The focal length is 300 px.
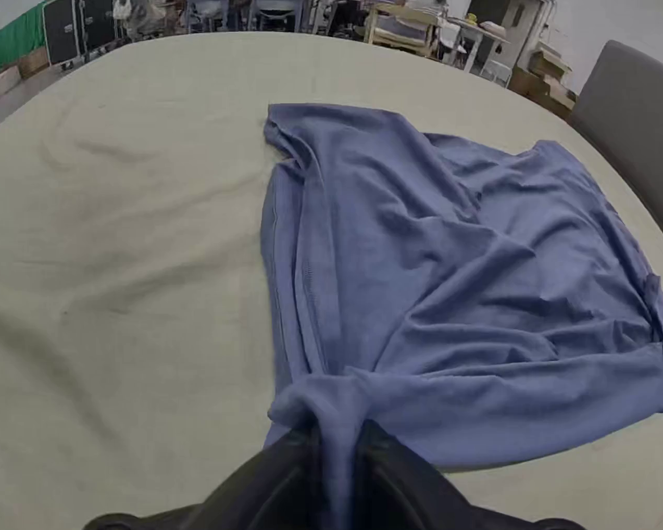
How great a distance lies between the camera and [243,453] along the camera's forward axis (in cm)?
12.7

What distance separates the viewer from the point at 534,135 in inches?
23.07

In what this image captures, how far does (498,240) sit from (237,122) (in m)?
0.329

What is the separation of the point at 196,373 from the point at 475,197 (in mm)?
313

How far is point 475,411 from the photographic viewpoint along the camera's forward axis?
0.487 feet

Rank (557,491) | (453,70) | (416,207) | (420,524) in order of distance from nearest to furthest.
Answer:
1. (420,524)
2. (557,491)
3. (416,207)
4. (453,70)

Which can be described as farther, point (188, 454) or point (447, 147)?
point (447, 147)

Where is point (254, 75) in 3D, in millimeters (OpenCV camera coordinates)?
(-145, -362, 482)

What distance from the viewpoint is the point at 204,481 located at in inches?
4.45

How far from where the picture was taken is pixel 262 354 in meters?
0.164

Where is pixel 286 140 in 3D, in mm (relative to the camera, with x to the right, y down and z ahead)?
(-49, -138, 308)

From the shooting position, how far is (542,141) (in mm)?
441

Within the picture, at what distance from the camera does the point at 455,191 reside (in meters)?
0.295

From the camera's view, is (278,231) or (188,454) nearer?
(188,454)

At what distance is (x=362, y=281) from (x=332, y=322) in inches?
1.66

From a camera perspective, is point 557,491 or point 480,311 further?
point 480,311

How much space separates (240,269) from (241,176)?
4.44 inches

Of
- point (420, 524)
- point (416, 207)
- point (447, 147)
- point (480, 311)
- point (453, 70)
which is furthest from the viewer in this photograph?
point (453, 70)

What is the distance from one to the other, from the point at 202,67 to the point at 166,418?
0.664 m

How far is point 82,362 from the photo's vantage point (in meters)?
0.136

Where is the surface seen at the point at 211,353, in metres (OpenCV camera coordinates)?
(-0.071, 0.051, 0.159)

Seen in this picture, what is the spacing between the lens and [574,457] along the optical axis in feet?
0.430

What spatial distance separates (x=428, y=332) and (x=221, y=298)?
135mm
